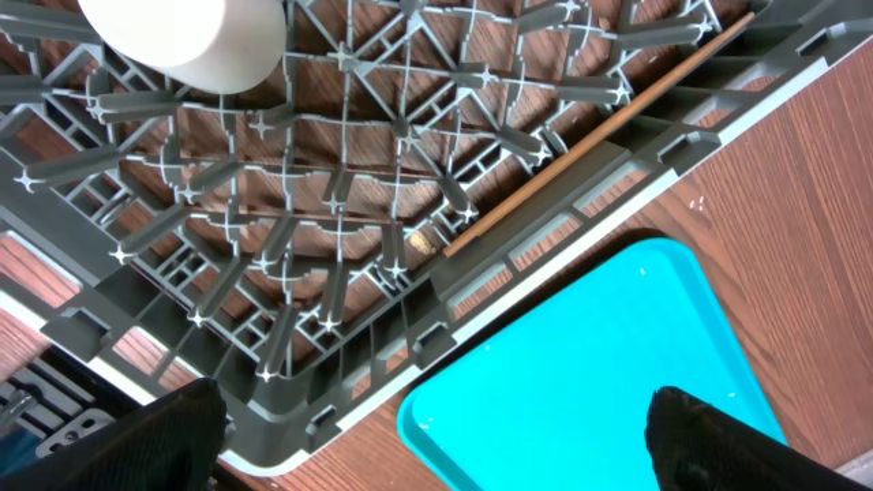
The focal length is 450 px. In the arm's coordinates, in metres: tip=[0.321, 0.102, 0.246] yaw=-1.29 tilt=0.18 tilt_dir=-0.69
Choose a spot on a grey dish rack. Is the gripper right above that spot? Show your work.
Grey dish rack: at (408, 205)
Spot straight below the gripper: (386, 180)
Gap right in the picture ≈ 0.015 m
Gap up in the picture ≈ -0.022 m
Picture right, in the arm's axes = (cos(yaw), sin(yaw)) = (cos(-1.29), sin(-1.29)) = (0.277, -0.961)
Picture up, in the arm's axes = (-sin(yaw), cos(yaw)) = (0.961, 0.277)
Move = gap right × picture right + gap up × picture up = 0.015 × (0.277, -0.961) + (-0.022) × (0.961, 0.277) = (-0.017, -0.021) m
Goal = tip + move = (0.321, 0.102) + (-0.017, -0.021) = (0.304, 0.081) m
Length of the move = √((-0.017)² + (-0.021)²) = 0.027 m
Lined up (within 0.02 m)? 0.027 ≥ 0.02, so no
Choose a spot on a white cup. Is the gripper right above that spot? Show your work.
White cup: at (191, 33)
Spot straight below the gripper: (386, 180)
Gap right in the picture ≈ -0.081 m
Gap up in the picture ≈ 0.083 m
Picture right, in the arm's axes = (cos(yaw), sin(yaw)) = (cos(-1.29), sin(-1.29)) = (0.277, -0.961)
Picture up, in the arm's axes = (-sin(yaw), cos(yaw)) = (0.961, 0.277)
Move = gap right × picture right + gap up × picture up = -0.081 × (0.277, -0.961) + 0.083 × (0.961, 0.277) = (0.057, 0.101) m
Goal = tip + move = (0.321, 0.102) + (0.057, 0.101) = (0.378, 0.203) m
Length of the move = √(0.057² + 0.101²) = 0.116 m
Lined up (within 0.02 m)? 0.116 ≥ 0.02, so no
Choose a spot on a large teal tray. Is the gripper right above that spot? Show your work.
Large teal tray: at (615, 382)
Spot straight below the gripper: (386, 180)
Gap right in the picture ≈ 0.215 m
Gap up in the picture ≈ -0.207 m
Picture right, in the arm's axes = (cos(yaw), sin(yaw)) = (cos(-1.29), sin(-1.29)) = (0.277, -0.961)
Picture up, in the arm's axes = (-sin(yaw), cos(yaw)) = (0.961, 0.277)
Move = gap right × picture right + gap up × picture up = 0.215 × (0.277, -0.961) + (-0.207) × (0.961, 0.277) = (-0.139, -0.264) m
Goal = tip + move = (0.321, 0.102) + (-0.139, -0.264) = (0.182, -0.162) m
Length of the move = √((-0.139)² + (-0.264)²) = 0.298 m
Lined up (within 0.02 m)? 0.298 ≥ 0.02, so no
